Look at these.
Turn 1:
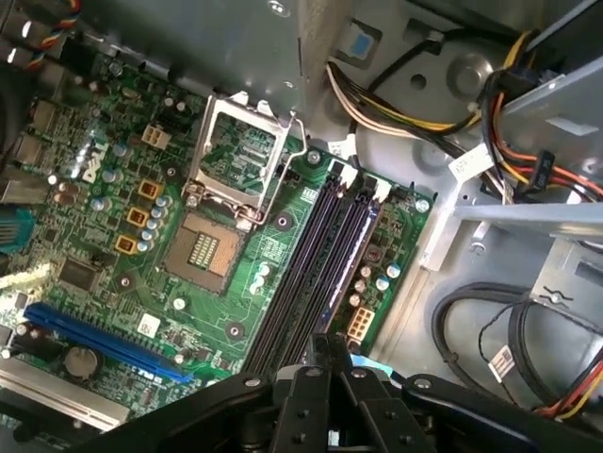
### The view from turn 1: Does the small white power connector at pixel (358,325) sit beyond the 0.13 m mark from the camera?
Yes.

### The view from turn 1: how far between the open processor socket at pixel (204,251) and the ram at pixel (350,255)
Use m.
0.091 m.

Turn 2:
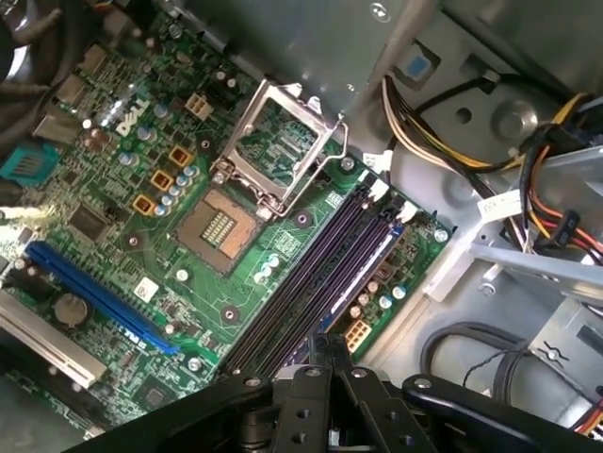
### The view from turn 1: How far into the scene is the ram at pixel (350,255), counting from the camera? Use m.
0.202 m.

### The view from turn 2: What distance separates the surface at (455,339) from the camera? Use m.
0.246 m.

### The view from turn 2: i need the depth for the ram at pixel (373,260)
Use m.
0.212 m.

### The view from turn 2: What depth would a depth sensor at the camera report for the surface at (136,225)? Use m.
0.229 m.

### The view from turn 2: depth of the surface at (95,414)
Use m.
0.233 m.

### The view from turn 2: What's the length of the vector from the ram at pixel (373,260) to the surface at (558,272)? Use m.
0.090 m.

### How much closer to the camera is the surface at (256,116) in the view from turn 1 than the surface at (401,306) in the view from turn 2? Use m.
0.039 m.

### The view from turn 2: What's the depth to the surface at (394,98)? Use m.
0.212 m.

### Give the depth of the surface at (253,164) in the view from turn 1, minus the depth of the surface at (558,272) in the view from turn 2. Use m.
0.079 m.

